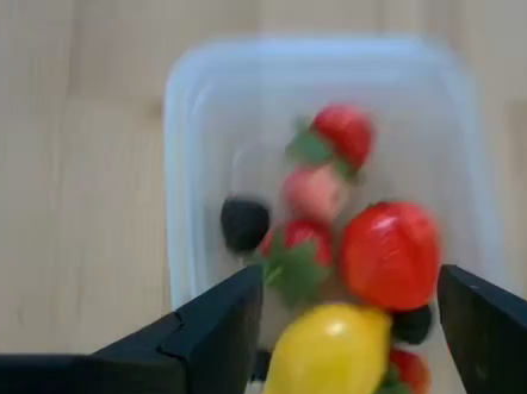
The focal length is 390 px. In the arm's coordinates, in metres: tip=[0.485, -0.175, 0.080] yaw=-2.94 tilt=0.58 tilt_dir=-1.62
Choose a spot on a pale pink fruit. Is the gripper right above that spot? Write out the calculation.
Pale pink fruit: pixel (315, 189)
Where the gripper would land: (319, 291)
Gap right in the picture ≈ -0.003 m
Gap up in the picture ≈ 0.042 m
Picture right, in the arm's axes = (cos(yaw), sin(yaw)) = (cos(-2.94), sin(-2.94)) = (-0.980, -0.200)
Picture up, in the arm's axes = (-sin(yaw), cos(yaw)) = (0.200, -0.980)
Move = gap right * picture right + gap up * picture up = -0.003 * (-0.980, -0.200) + 0.042 * (0.200, -0.980) = (0.011, -0.041) m
Goal = tip + move = (0.485, -0.175) + (0.011, -0.041) = (0.496, -0.216) m
Distance to move = sqrt(0.011^2 + (-0.041)^2) = 0.042 m
Lined up (within 0.02 m)? 0.042 >= 0.02, so no
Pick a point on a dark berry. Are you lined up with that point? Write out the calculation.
Dark berry: pixel (246, 218)
Where the gripper would land: (319, 291)
Gap right in the picture ≈ -0.032 m
Gap up in the picture ≈ 0.032 m
Picture right, in the arm's axes = (cos(yaw), sin(yaw)) = (cos(-2.94), sin(-2.94)) = (-0.980, -0.200)
Picture up, in the arm's axes = (-sin(yaw), cos(yaw)) = (0.200, -0.980)
Move = gap right * picture right + gap up * picture up = -0.032 * (-0.980, -0.200) + 0.032 * (0.200, -0.980) = (0.038, -0.025) m
Goal = tip + move = (0.485, -0.175) + (0.038, -0.025) = (0.523, -0.200) m
Distance to move = sqrt(0.038^2 + (-0.025)^2) = 0.045 m
Lined up (within 0.02 m)? 0.045 >= 0.02, so no
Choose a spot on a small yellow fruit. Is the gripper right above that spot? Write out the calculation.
Small yellow fruit: pixel (328, 368)
Where the gripper would land: (319, 291)
Gap right in the picture ≈ -0.001 m
Gap up in the picture ≈ -0.028 m
Picture right, in the arm's axes = (cos(yaw), sin(yaw)) = (cos(-2.94), sin(-2.94)) = (-0.980, -0.200)
Picture up, in the arm's axes = (-sin(yaw), cos(yaw)) = (0.200, -0.980)
Move = gap right * picture right + gap up * picture up = -0.001 * (-0.980, -0.200) + (-0.028) * (0.200, -0.980) = (-0.005, 0.028) m
Goal = tip + move = (0.485, -0.175) + (-0.005, 0.028) = (0.480, -0.147) m
Distance to move = sqrt((-0.005)^2 + 0.028^2) = 0.028 m
Lined up (within 0.02 m)? 0.028 >= 0.02, so no
